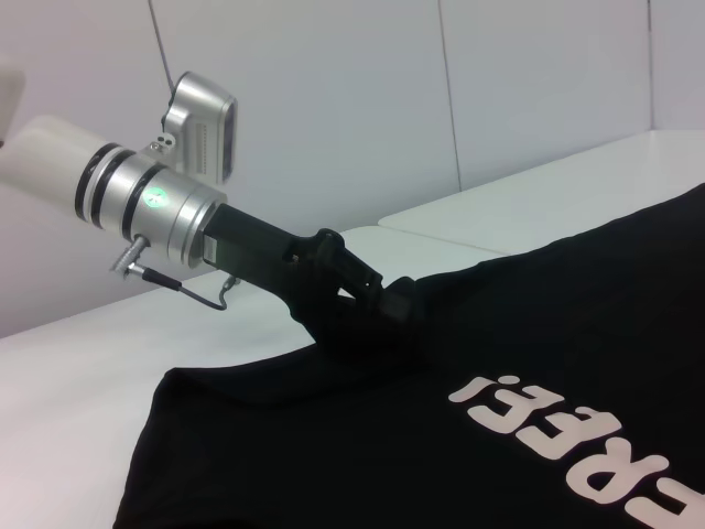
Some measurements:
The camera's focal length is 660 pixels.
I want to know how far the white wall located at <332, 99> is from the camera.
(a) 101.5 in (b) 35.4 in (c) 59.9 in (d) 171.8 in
b

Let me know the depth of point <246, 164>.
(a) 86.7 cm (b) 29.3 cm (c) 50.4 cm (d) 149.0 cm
a

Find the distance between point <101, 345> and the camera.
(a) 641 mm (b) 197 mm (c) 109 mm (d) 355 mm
a

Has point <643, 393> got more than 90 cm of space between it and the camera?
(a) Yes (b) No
b

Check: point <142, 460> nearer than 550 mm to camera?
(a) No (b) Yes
b

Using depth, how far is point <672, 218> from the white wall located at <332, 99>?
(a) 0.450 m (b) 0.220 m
a

